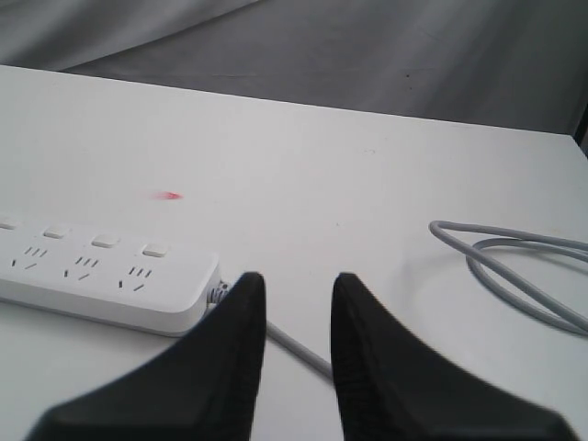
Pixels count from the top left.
What is the distance that the fingertips are from the power strip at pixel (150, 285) (centimetres)? Return JSON. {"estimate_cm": 21.9}
